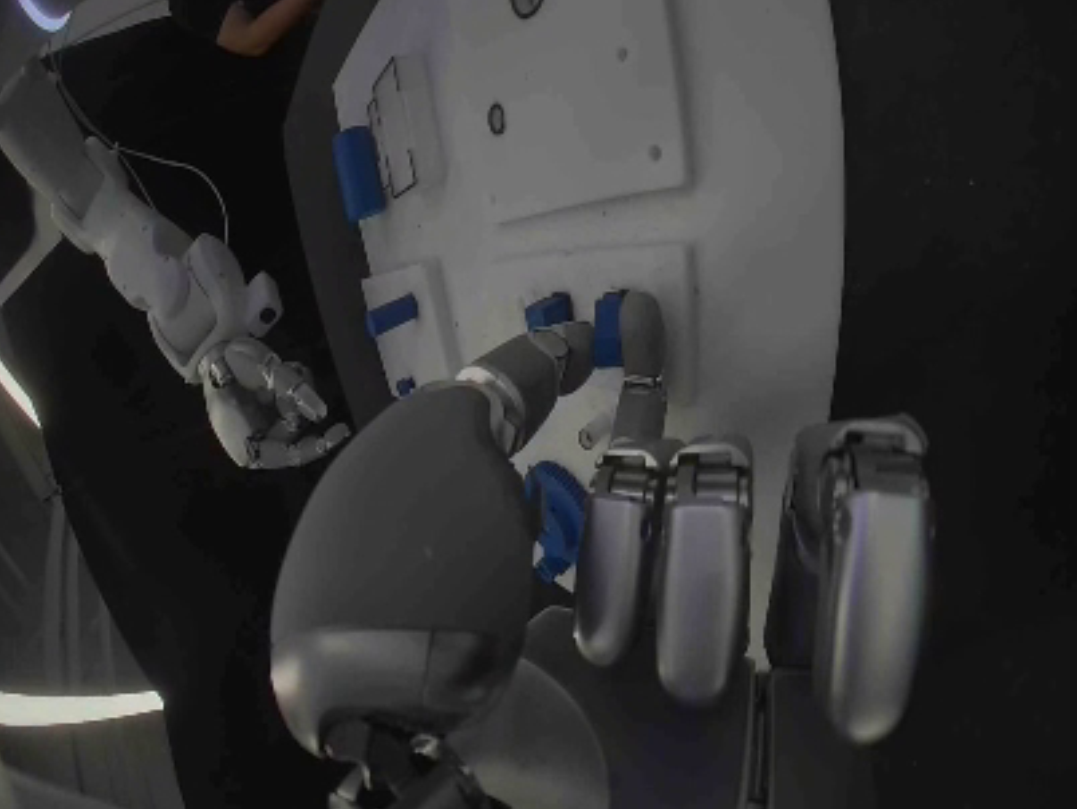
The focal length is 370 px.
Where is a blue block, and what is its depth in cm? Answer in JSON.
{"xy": [354, 148], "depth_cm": 21.9}
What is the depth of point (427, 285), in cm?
22.8
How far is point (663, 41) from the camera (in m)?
0.09
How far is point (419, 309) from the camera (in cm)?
24.6
